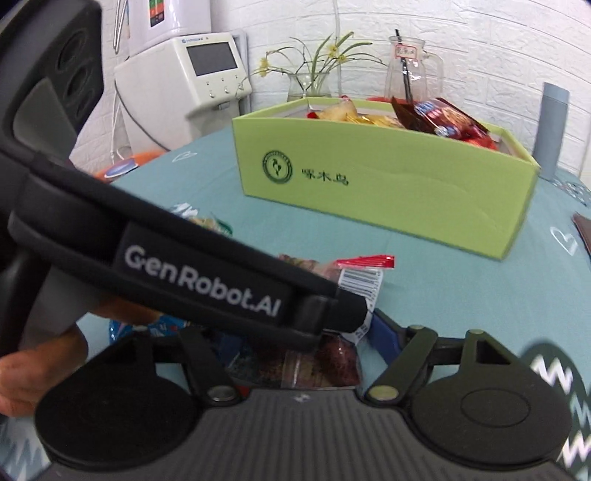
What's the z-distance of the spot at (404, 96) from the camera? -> Estimated at 50.1 centimeters.
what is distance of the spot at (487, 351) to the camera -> The camera is 7.5 centimeters from the spot at (487, 351).
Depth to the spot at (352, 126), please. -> About 20.1 centimeters.
